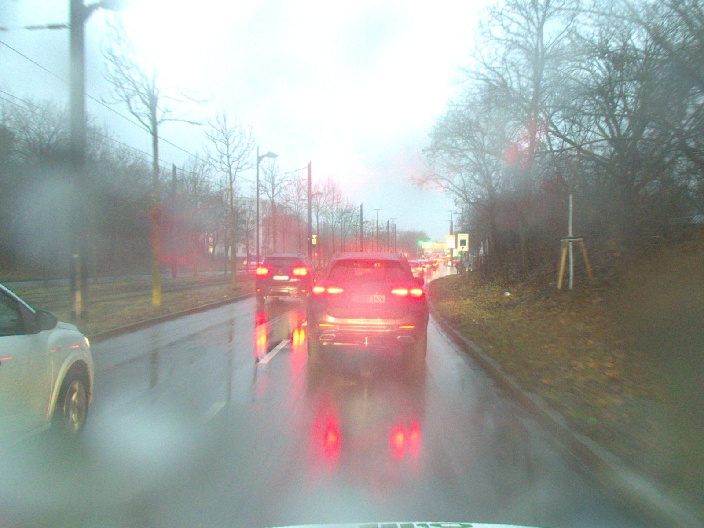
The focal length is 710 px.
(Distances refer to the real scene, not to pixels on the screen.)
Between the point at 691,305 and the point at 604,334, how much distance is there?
1.27 meters

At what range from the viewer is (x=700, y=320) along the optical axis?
28.9ft

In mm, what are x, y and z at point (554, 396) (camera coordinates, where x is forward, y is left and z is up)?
(7253, -2084, -1296)

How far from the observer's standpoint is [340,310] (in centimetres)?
1000

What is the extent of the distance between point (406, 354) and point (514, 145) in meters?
13.8

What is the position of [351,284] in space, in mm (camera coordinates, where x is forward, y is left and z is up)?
(9978, 10, -266)

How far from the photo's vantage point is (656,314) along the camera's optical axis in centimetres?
940

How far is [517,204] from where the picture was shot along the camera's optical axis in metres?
28.9

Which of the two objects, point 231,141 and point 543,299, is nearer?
point 543,299

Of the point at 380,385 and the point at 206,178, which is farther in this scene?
the point at 206,178

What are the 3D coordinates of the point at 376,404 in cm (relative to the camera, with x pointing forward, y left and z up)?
(984, -34, -185)

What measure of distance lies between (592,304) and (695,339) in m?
5.46

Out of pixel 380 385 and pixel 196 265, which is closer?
pixel 380 385

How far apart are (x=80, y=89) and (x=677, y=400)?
12330 millimetres

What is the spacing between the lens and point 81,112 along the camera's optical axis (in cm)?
1430

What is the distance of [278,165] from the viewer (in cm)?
3992

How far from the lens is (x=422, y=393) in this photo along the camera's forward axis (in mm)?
9799

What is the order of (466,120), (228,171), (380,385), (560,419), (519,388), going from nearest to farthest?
(560,419) → (519,388) → (380,385) → (466,120) → (228,171)

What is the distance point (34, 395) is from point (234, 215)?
25.2 metres

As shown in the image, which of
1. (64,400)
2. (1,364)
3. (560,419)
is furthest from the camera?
(560,419)

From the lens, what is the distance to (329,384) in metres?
9.91

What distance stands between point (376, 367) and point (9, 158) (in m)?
26.1

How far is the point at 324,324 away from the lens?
32.8ft
